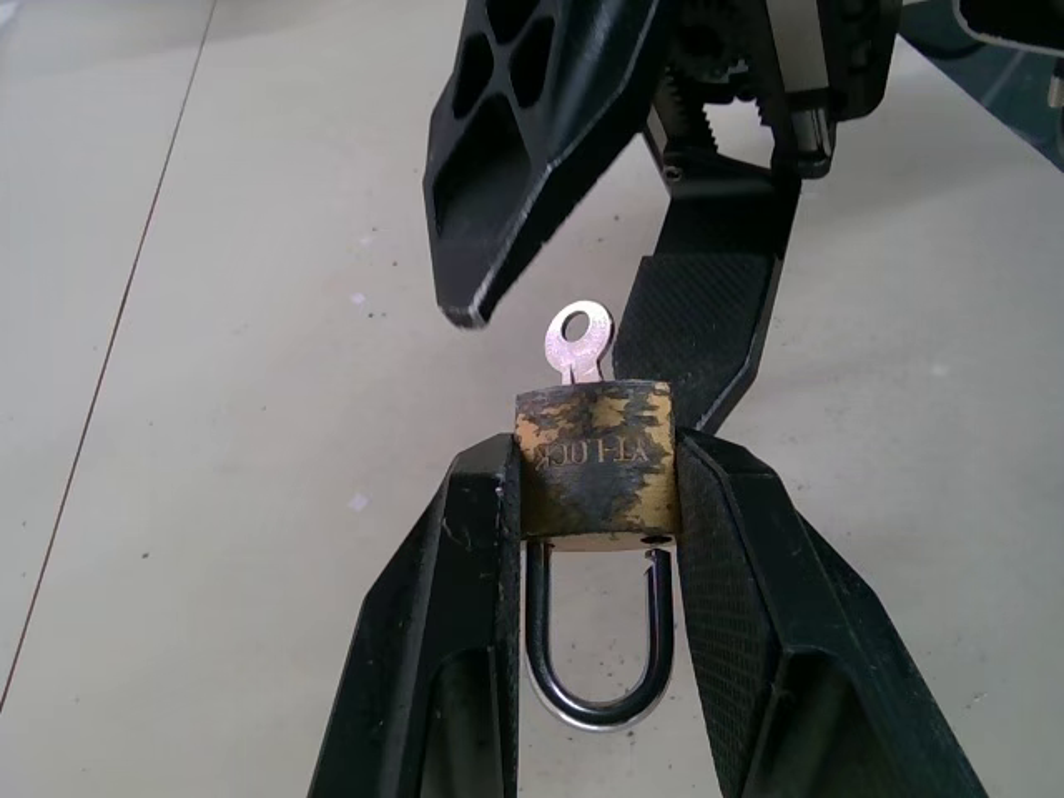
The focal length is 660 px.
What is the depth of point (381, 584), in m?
0.07
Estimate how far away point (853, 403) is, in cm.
20.2
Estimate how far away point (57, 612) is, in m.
0.19
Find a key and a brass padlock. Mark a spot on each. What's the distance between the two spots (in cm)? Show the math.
Key: pixel (577, 343), depth: about 10.5 cm
Brass padlock: pixel (596, 466), depth: about 9.1 cm
Offset in the image plane: about 1.8 cm
Depth offset = 10.5 - 9.1 = 1.4 cm
Straight-line distance = sqrt(offset in the image plane^2 + depth offset^2) = sqrt(1.8^2 + 1.4^2) = 2.3 cm
